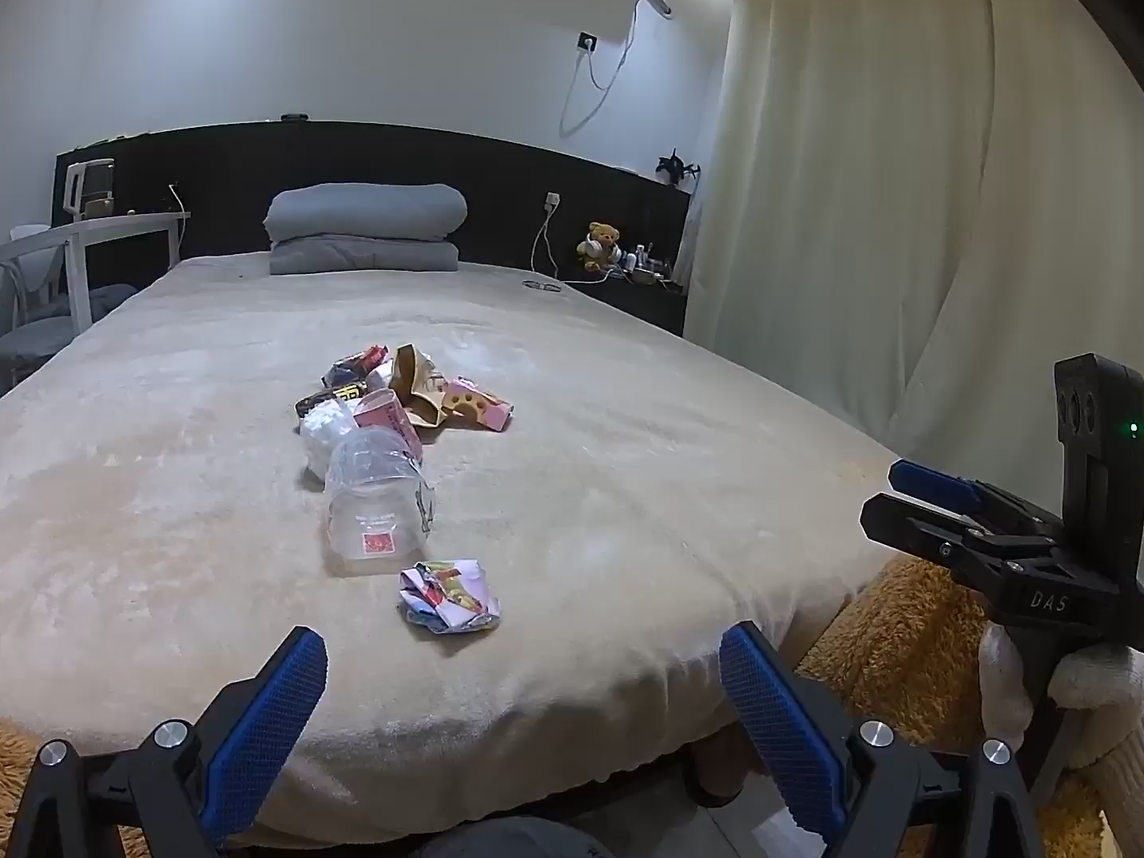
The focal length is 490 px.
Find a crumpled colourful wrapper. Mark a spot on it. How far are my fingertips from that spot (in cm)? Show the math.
Where the fingertips would meet: pixel (525, 624), depth ≈ 13.1 cm
Crumpled colourful wrapper: pixel (450, 595), depth ≈ 26.9 cm
Ahead = object depth − fingertip depth = 26.9 − 13.1 = 13.8 cm
Right of the fingertips ≈ -4.2 cm
Down from the fingertips ≈ 2.1 cm
Total distance = √(ahead² + right² + down²) = √(13.8² + (-4.2)² + 2.1²) = 14.6 cm
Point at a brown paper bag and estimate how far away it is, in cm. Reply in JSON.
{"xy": [416, 379], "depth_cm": 42.0}
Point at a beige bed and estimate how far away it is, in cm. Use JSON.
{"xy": [125, 523], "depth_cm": 26.5}
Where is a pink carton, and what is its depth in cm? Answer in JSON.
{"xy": [388, 415], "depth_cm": 35.3}
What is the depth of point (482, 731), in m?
0.252
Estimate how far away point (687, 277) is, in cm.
217.3
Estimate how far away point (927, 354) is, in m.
1.010
